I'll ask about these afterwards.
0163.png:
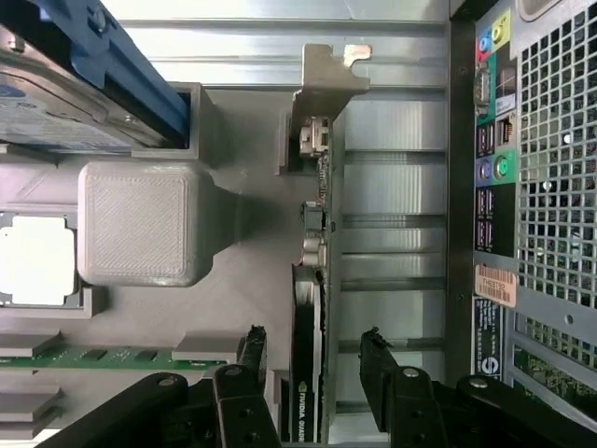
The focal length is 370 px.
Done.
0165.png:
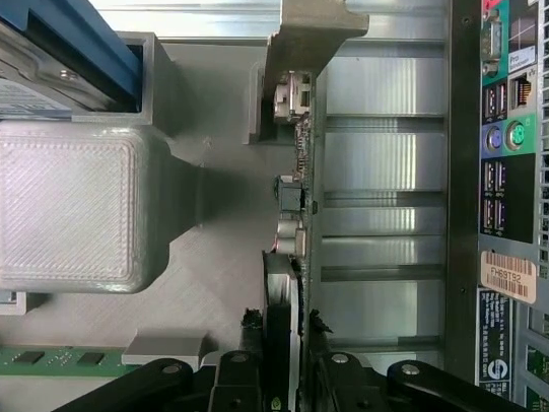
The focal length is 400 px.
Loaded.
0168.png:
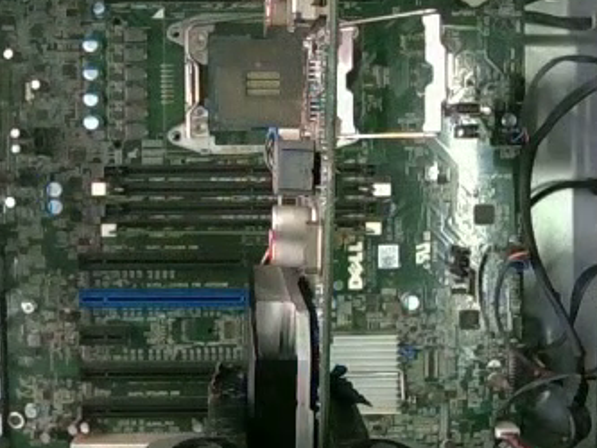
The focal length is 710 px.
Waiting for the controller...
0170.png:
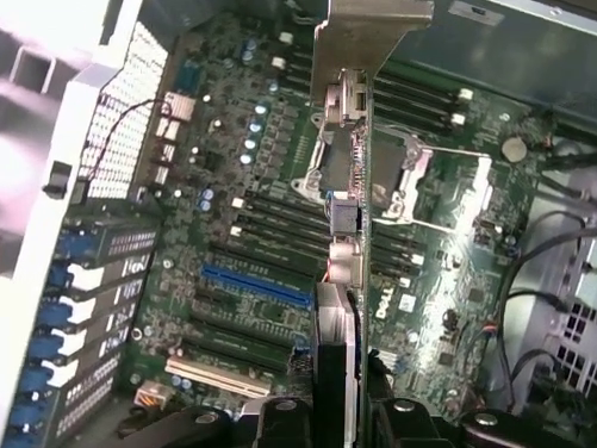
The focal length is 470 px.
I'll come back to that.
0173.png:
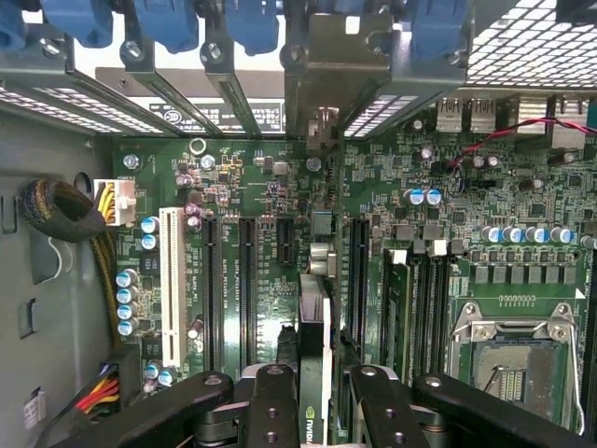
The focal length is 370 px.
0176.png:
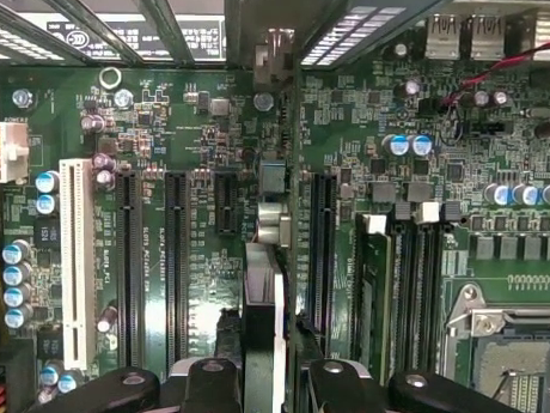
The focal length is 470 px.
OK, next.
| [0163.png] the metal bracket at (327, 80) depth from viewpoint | 10.2 cm |
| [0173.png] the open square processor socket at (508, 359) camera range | 21.5 cm |
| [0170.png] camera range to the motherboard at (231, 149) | 38.4 cm |
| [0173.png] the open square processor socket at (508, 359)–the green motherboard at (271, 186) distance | 17.2 cm |
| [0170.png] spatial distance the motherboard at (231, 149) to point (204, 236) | 7.4 cm |
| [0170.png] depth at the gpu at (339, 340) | 13.1 cm |
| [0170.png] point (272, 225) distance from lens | 38.3 cm |
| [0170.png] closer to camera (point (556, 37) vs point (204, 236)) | point (556, 37) |
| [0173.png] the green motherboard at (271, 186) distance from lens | 20.4 cm |
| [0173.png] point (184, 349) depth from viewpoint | 20.3 cm |
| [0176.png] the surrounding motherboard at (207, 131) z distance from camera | 19.5 cm |
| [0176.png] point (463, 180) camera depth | 20.8 cm |
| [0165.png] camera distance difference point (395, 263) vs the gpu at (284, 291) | 8.4 cm |
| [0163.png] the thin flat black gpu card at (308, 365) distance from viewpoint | 15.1 cm |
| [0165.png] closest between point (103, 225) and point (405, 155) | point (103, 225) |
